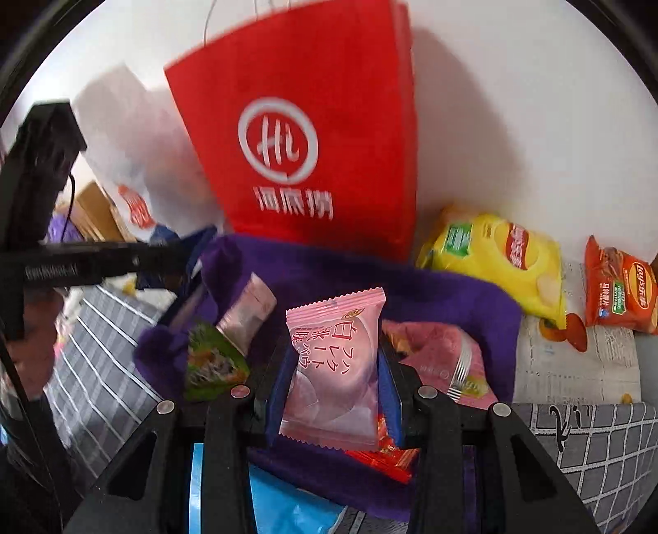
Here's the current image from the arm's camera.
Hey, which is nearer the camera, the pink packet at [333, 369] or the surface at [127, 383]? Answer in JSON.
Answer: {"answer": "pink packet at [333, 369]"}
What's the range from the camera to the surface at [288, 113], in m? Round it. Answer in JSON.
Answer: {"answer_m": 0.17}
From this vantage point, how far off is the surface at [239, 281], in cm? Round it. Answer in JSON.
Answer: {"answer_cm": 29}
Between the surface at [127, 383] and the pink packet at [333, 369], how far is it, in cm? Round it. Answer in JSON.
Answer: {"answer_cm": 29}
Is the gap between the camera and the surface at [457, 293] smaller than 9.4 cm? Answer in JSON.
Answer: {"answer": false}
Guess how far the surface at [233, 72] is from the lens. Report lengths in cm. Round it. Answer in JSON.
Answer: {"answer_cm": 14}
